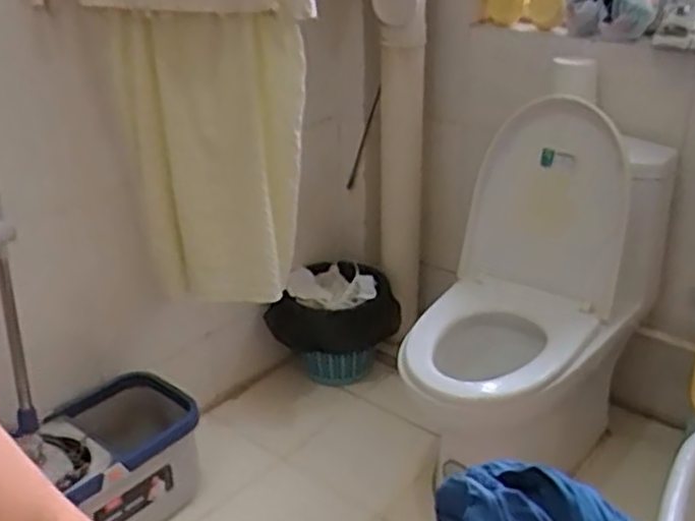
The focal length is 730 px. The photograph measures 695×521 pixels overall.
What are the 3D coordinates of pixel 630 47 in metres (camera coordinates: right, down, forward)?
(0.608, -0.458, 1.542)

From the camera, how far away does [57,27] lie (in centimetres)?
141.4

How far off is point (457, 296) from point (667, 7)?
0.75m

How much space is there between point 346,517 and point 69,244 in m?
0.84

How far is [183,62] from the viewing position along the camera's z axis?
1.49 meters

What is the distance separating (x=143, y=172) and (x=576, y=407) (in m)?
1.27

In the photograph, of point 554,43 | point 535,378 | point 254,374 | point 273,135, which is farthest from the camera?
point 254,374

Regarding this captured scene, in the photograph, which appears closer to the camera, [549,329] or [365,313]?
[549,329]

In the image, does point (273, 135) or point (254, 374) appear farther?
point (254, 374)

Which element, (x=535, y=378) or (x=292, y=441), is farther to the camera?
(x=292, y=441)

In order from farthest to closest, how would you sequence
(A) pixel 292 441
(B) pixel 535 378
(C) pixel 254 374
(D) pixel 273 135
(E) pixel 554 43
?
1. (C) pixel 254 374
2. (A) pixel 292 441
3. (E) pixel 554 43
4. (D) pixel 273 135
5. (B) pixel 535 378

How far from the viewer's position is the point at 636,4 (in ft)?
4.83

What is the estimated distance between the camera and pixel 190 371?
1897 millimetres

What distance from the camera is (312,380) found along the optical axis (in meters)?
2.14

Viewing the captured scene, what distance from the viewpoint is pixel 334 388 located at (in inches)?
82.79

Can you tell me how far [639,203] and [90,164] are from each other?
1.15m

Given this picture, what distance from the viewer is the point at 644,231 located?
1546 millimetres

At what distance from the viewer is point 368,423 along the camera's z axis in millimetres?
1919

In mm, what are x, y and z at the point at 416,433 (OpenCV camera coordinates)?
(173, 434, 1817)

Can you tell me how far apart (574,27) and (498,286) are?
61.0 centimetres

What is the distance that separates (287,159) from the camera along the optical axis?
157.4 centimetres

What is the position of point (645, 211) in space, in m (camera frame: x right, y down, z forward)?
(0.632, -0.105, 1.520)

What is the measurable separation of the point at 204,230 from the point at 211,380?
56.5 cm
